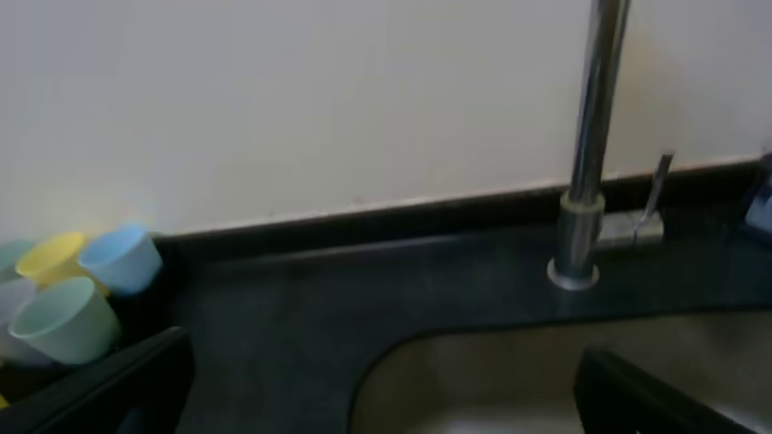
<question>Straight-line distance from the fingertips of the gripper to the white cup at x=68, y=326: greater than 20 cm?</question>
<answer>Yes.</answer>
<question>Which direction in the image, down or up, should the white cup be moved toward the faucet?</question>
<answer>Up.</answer>
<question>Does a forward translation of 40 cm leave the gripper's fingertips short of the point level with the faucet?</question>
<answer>No.</answer>
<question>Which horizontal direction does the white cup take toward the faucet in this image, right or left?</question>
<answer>Right.</answer>
